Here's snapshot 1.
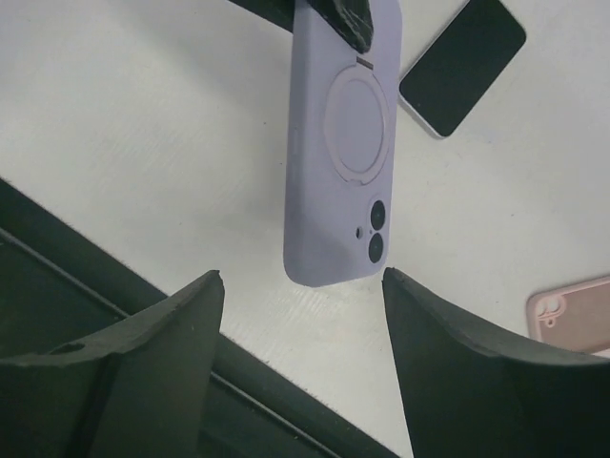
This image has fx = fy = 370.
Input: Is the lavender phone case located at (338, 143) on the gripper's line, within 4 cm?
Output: yes
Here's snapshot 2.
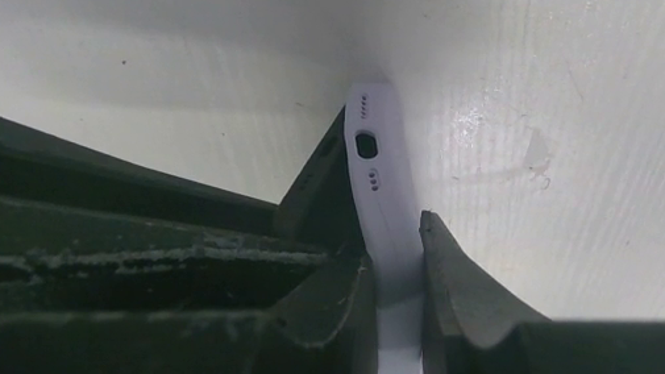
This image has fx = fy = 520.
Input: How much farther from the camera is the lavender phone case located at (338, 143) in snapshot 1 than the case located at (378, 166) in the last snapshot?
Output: 5.2 cm
